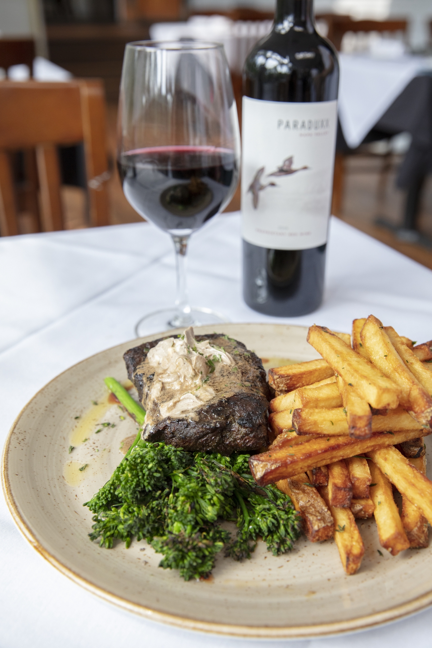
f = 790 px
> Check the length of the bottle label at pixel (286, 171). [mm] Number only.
109
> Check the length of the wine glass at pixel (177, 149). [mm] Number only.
210
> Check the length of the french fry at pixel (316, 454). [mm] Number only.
101
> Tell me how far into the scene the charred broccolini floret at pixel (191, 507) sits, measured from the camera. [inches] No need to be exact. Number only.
17
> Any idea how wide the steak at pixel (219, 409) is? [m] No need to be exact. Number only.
0.09
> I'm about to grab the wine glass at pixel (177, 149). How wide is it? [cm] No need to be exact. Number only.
9
